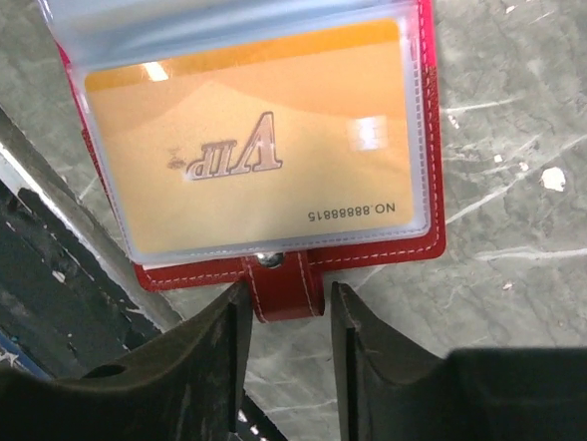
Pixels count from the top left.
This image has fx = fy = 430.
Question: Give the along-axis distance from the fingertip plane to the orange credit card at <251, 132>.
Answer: About 1.3 centimetres.

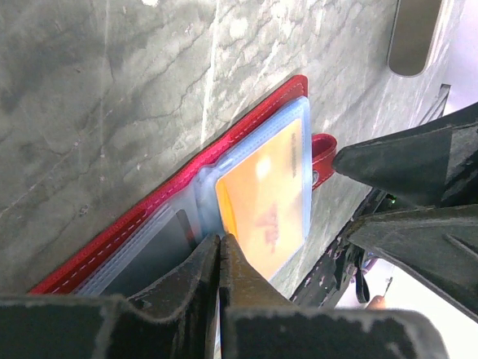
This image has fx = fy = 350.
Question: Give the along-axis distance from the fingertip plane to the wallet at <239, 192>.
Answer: About 1.0 centimetres.

